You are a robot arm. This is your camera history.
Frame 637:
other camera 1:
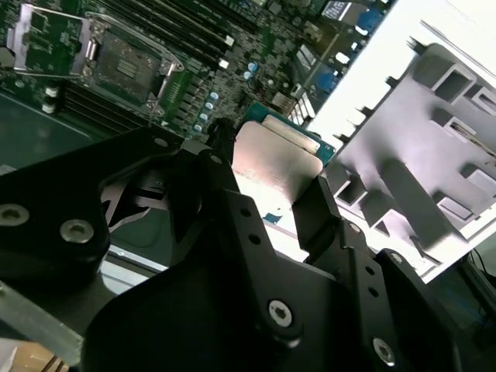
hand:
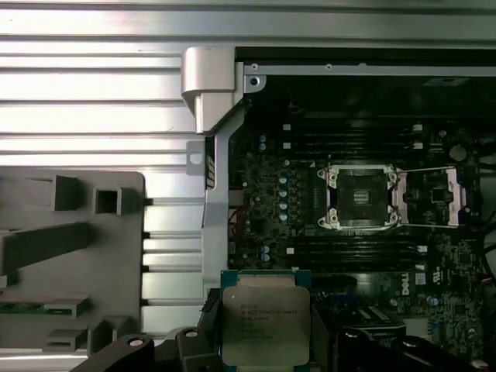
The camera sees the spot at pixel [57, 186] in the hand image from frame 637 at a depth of 32 cm.
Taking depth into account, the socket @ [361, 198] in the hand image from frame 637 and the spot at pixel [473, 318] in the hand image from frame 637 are 19 cm apart.
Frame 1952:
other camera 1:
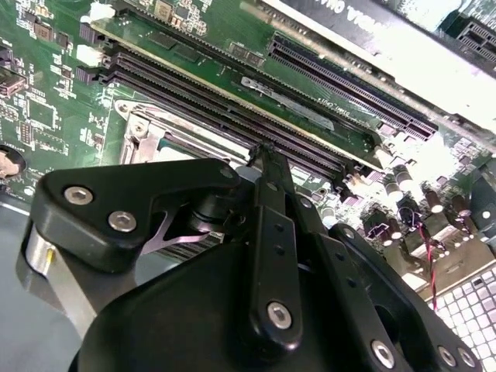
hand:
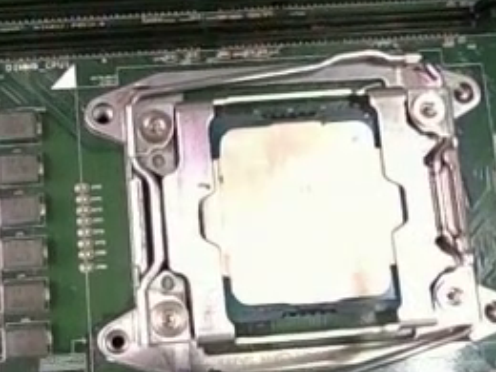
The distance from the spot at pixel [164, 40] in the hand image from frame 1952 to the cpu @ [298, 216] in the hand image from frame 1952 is 6 cm.
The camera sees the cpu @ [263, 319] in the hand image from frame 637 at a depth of 15 cm.
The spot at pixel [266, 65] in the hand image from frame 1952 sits 20 cm from the camera.
